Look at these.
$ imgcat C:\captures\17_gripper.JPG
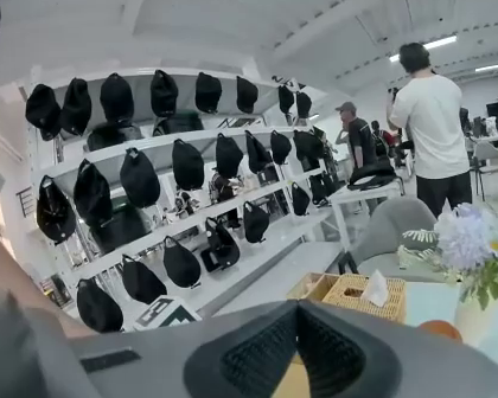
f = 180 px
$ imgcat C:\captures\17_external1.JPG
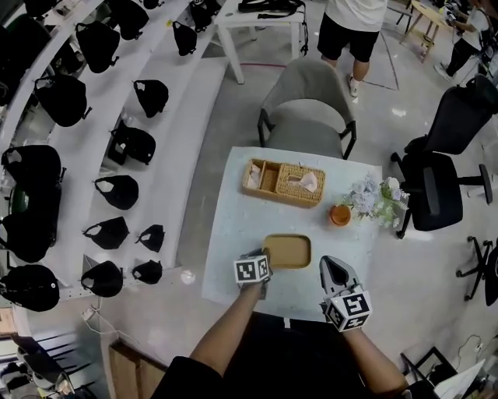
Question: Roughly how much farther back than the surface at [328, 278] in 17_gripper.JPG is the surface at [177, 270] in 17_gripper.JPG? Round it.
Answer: about 0.3 meters

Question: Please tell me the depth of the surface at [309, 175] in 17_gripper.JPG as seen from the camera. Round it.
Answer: about 1.5 meters

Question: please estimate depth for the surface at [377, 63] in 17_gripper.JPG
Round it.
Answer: about 2.7 meters

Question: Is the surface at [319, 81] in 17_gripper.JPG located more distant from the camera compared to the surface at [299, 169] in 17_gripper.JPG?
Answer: yes

